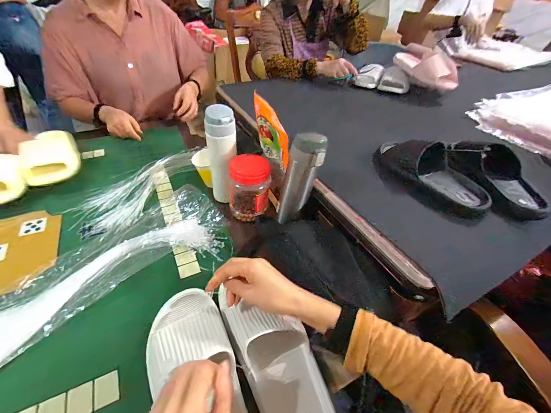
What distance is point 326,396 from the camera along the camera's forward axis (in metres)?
0.351

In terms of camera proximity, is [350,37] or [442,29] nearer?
[350,37]

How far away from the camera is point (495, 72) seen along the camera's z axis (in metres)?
1.252

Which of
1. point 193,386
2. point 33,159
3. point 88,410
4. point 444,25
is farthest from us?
point 444,25

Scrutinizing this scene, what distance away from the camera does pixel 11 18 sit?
1.172 metres

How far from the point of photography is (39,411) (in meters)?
0.330

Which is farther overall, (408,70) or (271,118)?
(408,70)

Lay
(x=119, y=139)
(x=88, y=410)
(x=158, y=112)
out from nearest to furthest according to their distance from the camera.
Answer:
(x=88, y=410) → (x=119, y=139) → (x=158, y=112)

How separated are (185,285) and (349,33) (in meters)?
1.126

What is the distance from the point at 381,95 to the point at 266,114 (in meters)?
0.692

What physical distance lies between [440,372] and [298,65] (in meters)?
1.040

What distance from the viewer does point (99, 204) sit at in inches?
23.89

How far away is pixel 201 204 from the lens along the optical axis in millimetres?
534

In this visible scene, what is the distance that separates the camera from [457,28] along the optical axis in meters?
1.318

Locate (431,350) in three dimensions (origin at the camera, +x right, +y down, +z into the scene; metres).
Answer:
(0.181, 0.167, 0.299)

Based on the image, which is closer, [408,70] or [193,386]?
[193,386]

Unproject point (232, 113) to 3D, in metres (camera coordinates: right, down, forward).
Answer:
(-0.088, -0.188, 0.522)

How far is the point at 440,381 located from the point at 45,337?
53.5cm

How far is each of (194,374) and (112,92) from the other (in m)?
0.980

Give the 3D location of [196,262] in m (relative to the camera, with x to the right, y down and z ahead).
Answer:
(-0.157, 0.113, 0.512)

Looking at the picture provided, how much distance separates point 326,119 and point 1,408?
113.5 centimetres

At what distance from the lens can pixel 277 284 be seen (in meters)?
0.346

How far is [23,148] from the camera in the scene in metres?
0.605
